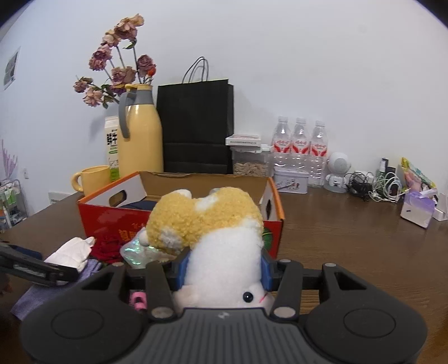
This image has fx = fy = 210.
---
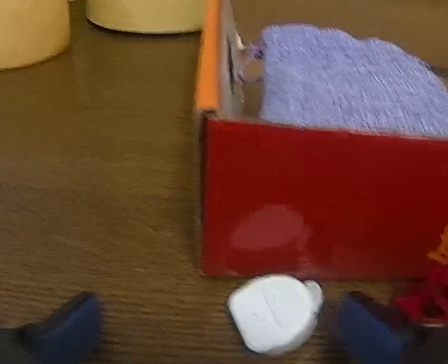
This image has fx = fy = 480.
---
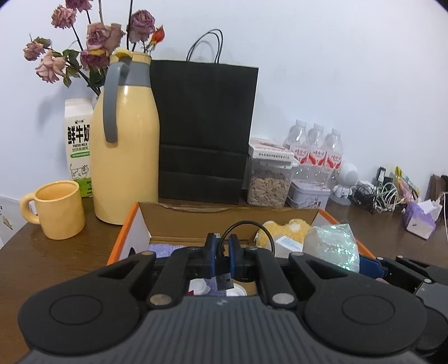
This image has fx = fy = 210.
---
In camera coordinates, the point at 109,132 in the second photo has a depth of 0.261m.
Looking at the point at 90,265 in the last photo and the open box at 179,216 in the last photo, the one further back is the open box at 179,216 in the last photo.
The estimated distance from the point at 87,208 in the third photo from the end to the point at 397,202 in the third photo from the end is 0.857m.
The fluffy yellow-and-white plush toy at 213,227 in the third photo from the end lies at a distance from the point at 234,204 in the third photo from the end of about 0.021m.
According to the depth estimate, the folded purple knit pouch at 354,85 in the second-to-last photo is 0.205m from the camera.
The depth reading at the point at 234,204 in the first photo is 0.138m.
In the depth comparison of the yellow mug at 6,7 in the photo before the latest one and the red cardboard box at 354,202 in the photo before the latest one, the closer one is the red cardboard box.
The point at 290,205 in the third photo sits 0.529m from the camera.
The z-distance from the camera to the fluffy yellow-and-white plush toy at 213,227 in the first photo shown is 0.130m.
